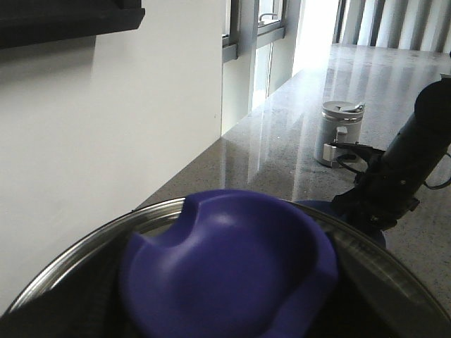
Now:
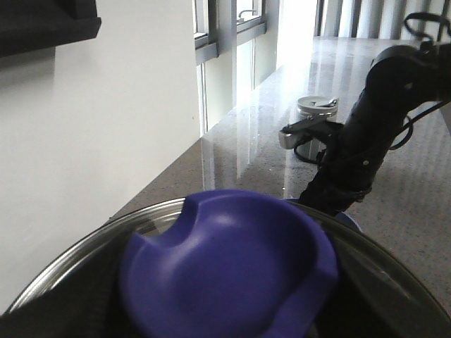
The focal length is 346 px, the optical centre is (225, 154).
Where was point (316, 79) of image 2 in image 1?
[335, 86]
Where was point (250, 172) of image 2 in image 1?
[271, 173]
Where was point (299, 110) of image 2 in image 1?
[324, 114]
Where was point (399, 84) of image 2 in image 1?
moved
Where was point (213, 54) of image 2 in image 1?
[232, 56]
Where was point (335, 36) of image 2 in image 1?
[354, 44]
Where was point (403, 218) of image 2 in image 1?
[427, 228]
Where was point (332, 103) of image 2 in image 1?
[357, 109]
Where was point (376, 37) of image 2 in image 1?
[396, 47]
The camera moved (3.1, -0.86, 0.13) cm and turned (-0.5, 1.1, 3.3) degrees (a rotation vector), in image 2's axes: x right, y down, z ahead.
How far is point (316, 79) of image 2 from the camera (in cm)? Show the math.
In image 1: (335, 86)
Lens distortion: small
With the camera's turn undone = (335, 86) rotated by (0.5, -1.1, -3.3) degrees = (324, 77)
Disparity in x = 324 - 316 = 8 px, too small to triangulate
Depth: about 135.7 cm
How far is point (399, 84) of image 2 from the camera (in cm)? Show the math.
In image 1: it moved, so can't triangulate
Depth: about 35.5 cm
